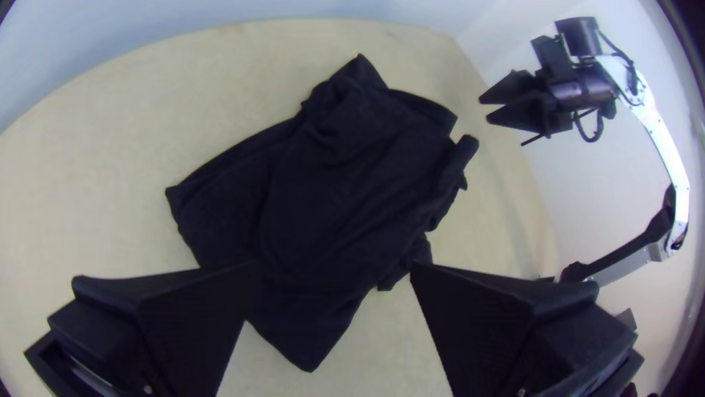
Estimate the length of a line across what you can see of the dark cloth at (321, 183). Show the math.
Physical size ~ 21.5 cm
Endpoints: (271, 126), (402, 276)
Apparent size = sqrt((402 - 271)**2 + (276 - 126)**2) = 199 px
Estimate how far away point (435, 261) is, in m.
0.31
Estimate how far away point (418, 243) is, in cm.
27.0
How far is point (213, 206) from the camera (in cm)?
20.3
